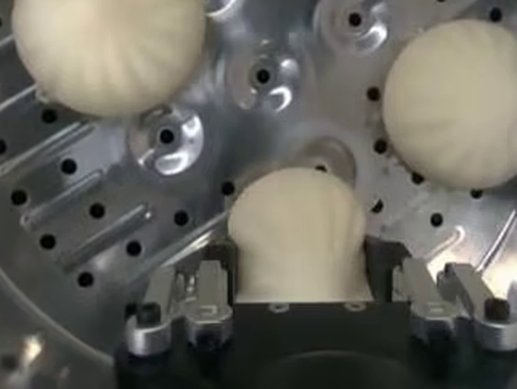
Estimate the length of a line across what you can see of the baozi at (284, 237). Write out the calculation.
Physical size: about 5.6 cm
Edge pixels: (235, 241), (365, 231)
Size in pixels = sqrt((365 - 235)^2 + (241 - 231)^2) = 130 px
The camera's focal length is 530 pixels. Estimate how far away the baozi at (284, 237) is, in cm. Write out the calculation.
Distance = focal length * physical size / size in pixels = 530 * 5.6 / 130 = 22.8 cm
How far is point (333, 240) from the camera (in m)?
0.222
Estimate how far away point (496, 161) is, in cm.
21.8
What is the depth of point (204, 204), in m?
0.240
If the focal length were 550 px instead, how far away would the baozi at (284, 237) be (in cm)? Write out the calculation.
Distance = focal length * physical size / size in pixels = 550 * 5.6 / 130 = 23.7 cm
